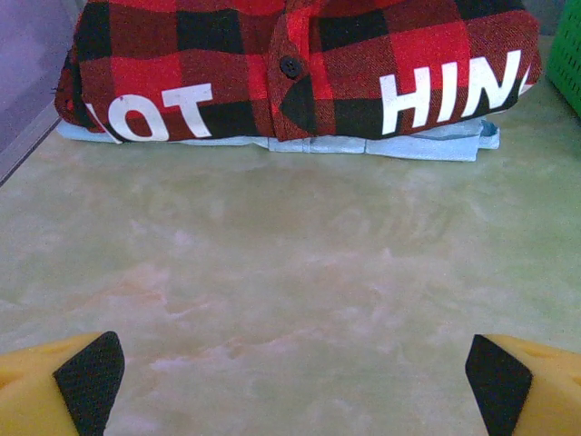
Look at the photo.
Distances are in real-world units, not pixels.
The segment joining the spot at (306, 212) and the spot at (348, 206) has a length of 1 inch.
The spot at (164, 24) appears at a camera distance of 8 inches.
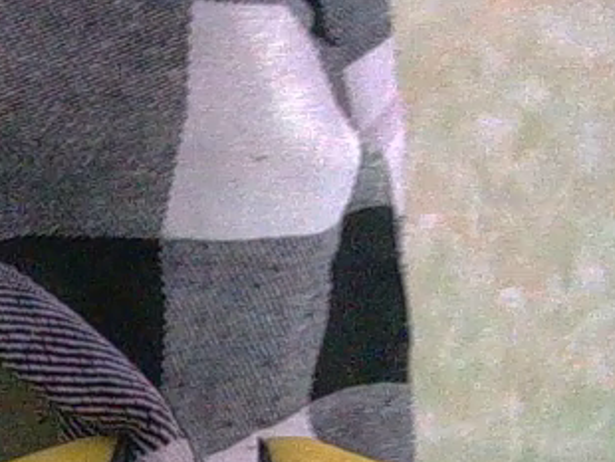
The segment joining the spot at (419, 302) and the spot at (592, 157) has a length of 3 inches.
The spot at (165, 211) appears at a camera distance of 5 inches.
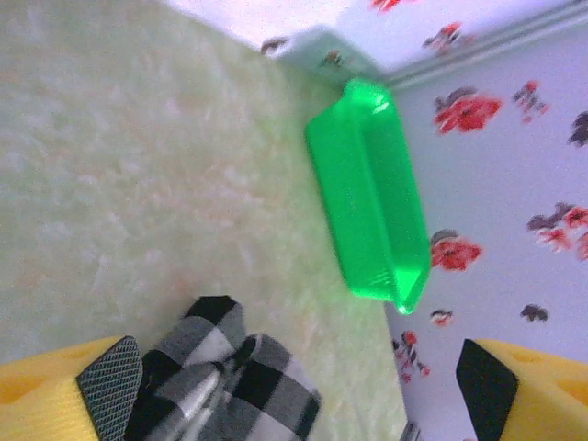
The segment joining the spot at (122, 172) and the spot at (354, 137) has a length of 13 inches.
The spot at (232, 172) appears at a camera distance of 16 inches.
